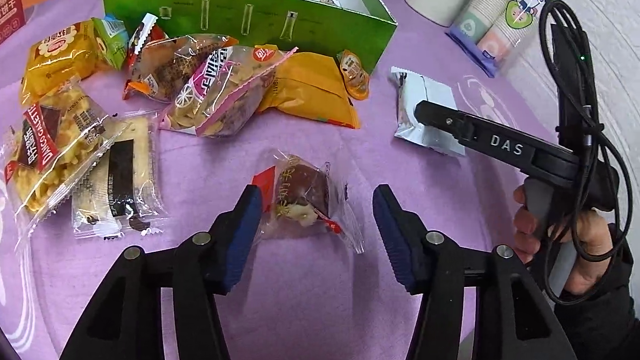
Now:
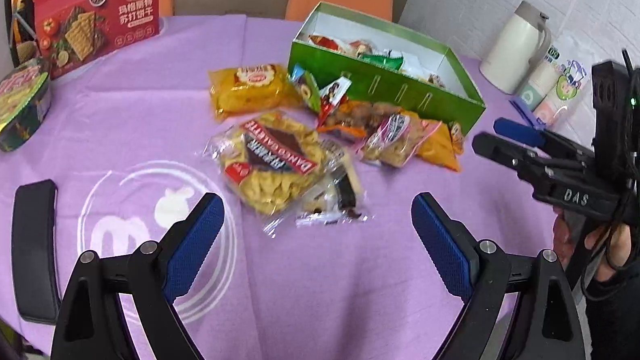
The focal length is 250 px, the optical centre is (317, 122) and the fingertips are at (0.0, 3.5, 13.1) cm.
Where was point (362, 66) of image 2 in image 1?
out of view
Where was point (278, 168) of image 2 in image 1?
[31, 163]
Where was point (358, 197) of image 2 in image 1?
[141, 195]
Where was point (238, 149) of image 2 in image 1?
[17, 143]
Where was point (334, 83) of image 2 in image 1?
[141, 23]
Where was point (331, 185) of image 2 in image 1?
[105, 179]
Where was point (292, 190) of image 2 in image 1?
[47, 193]
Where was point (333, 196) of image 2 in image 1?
[105, 197]
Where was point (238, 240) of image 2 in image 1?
[29, 262]
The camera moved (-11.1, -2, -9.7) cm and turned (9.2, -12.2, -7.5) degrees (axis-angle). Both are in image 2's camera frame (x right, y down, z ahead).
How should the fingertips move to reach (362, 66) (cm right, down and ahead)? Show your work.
Match in image 1: out of view, so can't triangulate
Estimated depth ≈ 28.1 cm
Right of the camera ≈ 5.2 cm
Down from the camera ≈ -6.5 cm
Offset = (right, down, depth) - fingertips = (5.2, -6.5, 28.1) - (0.0, 3.5, 13.1) = (5.2, -10.0, 15.0) cm
If I closed now, would that point be between the fingertips? no
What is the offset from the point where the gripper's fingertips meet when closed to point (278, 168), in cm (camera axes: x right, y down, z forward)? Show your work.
Match in image 1: (31, 163)
Lens distortion: too large to triangulate
Estimated depth ≈ 19.2 cm
Right of the camera = (x - centre x) · depth / focal length = (278 - 317) · 19.2 / 250 = -3.0 cm
Down from the camera = (y - centre y) · depth / focal length = (168 - 122) · 19.2 / 250 = 3.5 cm
Offset = (right, down, depth) - fingertips = (-3.0, 3.5, 19.2) - (0.0, 3.5, 13.1) = (-3.0, 0.0, 6.1) cm
If I closed now, would that point be between the fingertips? no
